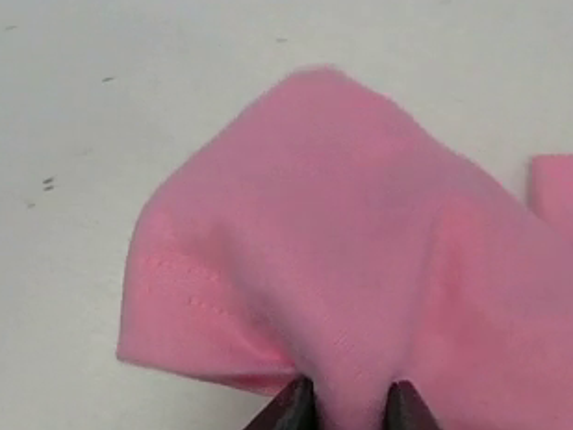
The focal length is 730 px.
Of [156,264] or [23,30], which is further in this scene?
[23,30]

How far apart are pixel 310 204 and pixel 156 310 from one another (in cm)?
5.5

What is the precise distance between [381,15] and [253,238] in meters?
0.181

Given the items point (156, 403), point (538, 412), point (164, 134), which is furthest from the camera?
point (164, 134)

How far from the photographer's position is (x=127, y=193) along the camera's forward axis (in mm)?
312

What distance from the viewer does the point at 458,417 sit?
24.3 centimetres

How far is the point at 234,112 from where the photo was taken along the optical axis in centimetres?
32.3

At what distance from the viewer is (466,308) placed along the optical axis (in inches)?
9.64

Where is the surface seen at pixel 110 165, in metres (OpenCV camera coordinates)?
(-0.071, -0.019, 0.316)

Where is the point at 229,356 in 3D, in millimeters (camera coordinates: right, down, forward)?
(-15, 37, 188)

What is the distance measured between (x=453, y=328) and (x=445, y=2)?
0.550 feet

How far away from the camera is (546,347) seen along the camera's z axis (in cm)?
25.1

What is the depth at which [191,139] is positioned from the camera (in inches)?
12.57

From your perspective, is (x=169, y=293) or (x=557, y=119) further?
(x=557, y=119)

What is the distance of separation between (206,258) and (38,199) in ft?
0.465

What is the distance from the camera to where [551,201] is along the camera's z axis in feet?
0.988

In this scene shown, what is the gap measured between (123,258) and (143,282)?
0.112 metres

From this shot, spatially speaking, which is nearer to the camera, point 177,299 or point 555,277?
point 177,299

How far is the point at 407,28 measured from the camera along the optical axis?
1.103ft

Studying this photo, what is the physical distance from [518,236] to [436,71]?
100mm

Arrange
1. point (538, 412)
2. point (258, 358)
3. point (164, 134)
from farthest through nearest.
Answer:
point (164, 134) > point (538, 412) > point (258, 358)

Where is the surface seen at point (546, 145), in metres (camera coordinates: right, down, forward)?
(0.116, -0.031, 0.320)

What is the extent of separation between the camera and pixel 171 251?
0.645 feet
